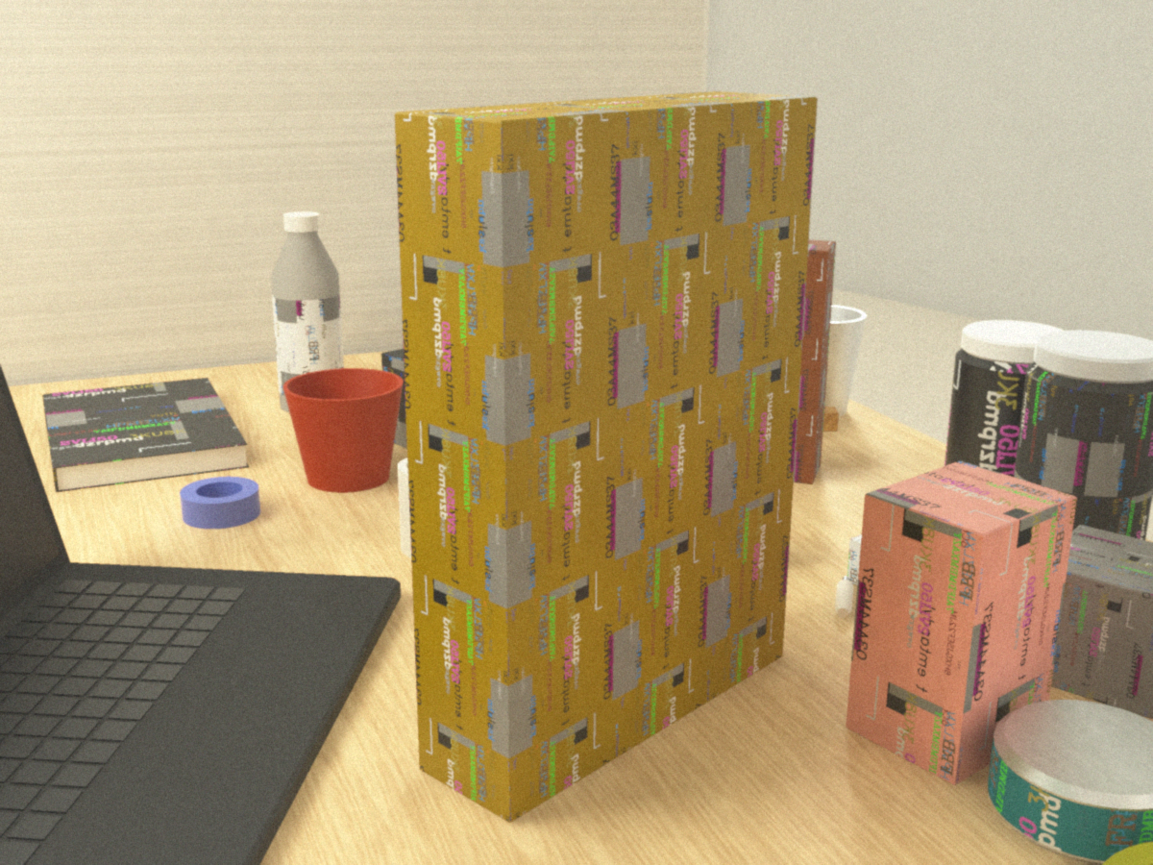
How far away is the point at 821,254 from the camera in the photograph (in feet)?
3.00

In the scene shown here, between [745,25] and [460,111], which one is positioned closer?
[460,111]

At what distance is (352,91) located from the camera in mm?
1264

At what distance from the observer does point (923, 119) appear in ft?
14.67

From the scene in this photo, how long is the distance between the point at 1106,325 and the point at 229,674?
3932 millimetres

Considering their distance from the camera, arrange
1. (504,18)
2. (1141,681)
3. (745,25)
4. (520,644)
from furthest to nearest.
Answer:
(745,25)
(504,18)
(1141,681)
(520,644)

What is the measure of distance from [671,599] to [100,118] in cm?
83.6

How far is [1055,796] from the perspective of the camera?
21.00 inches

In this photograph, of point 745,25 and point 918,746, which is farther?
point 745,25

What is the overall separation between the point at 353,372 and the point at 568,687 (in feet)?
1.58

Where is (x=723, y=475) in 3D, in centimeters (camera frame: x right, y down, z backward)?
(7.2, 2.1, -62.6)

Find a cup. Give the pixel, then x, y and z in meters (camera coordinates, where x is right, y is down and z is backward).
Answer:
(345, 428), at (-0.167, -0.003, -0.923)

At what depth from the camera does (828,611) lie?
0.76 m

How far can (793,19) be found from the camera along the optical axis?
483.9 centimetres

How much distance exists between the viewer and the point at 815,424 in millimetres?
954

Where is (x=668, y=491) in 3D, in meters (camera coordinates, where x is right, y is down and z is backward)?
(0.043, 0.028, -0.595)

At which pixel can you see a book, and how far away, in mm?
[139, 433], 1015 mm

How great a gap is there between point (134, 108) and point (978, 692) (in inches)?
37.47

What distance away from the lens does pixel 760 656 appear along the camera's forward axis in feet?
2.27
